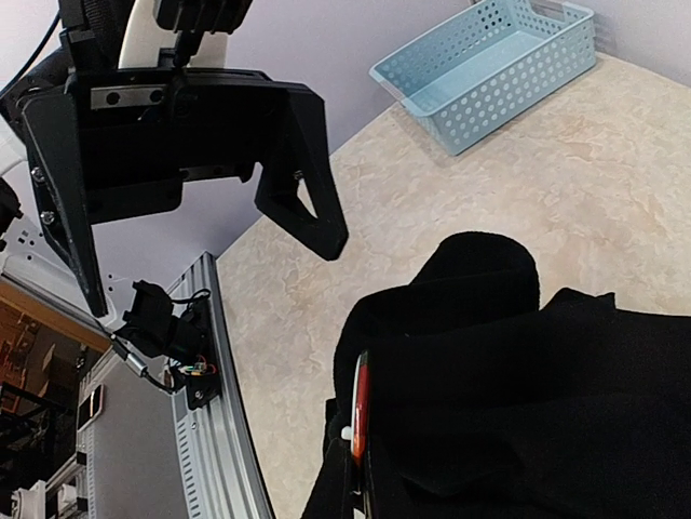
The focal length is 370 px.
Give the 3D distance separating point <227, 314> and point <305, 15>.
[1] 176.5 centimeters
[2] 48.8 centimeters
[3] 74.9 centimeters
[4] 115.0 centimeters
2
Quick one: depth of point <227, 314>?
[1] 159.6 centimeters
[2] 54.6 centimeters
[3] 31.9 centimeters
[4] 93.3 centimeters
2
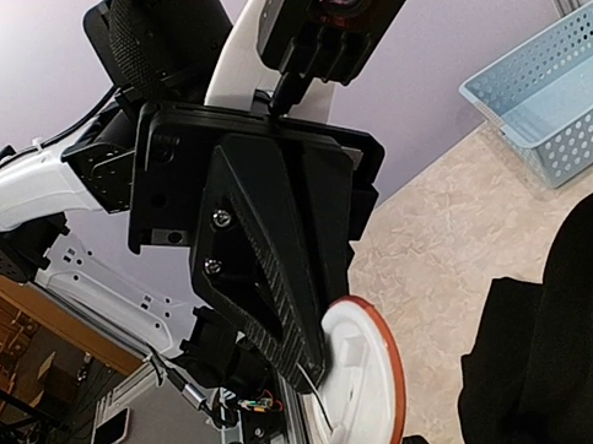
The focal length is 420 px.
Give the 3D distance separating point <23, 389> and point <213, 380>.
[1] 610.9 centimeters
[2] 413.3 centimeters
2
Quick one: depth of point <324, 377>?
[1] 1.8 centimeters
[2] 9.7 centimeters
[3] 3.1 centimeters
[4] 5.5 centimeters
2
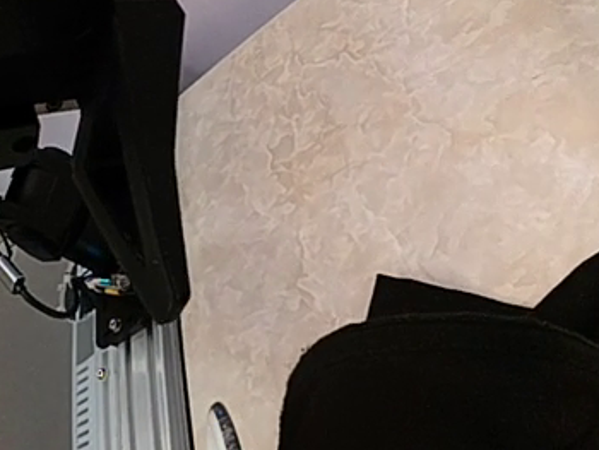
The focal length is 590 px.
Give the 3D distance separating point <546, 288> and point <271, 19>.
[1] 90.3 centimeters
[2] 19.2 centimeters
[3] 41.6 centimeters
3
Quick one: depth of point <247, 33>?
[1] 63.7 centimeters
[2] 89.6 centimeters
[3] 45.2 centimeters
1
